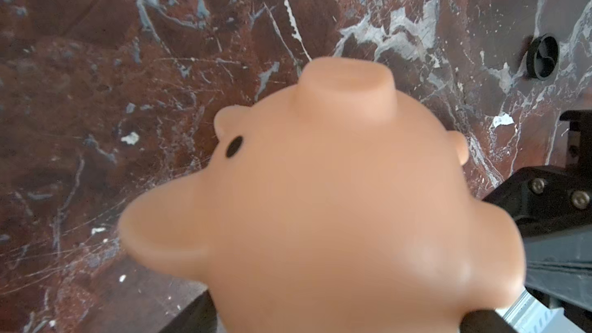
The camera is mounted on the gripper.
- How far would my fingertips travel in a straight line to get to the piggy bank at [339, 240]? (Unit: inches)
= 1.6
